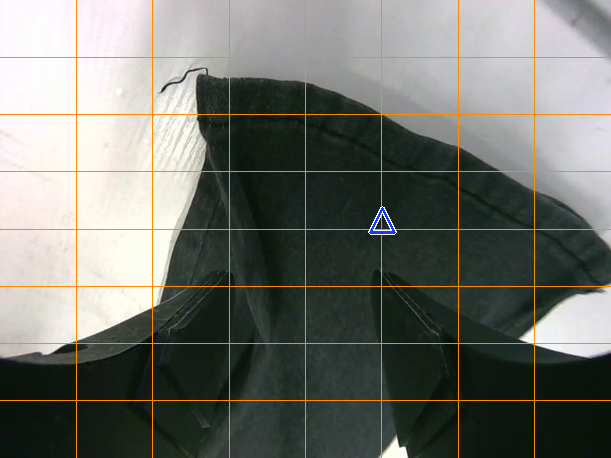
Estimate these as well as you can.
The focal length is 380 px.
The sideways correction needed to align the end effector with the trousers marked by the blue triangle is four centimetres to the right.
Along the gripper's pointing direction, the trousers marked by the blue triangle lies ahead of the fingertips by four centimetres.
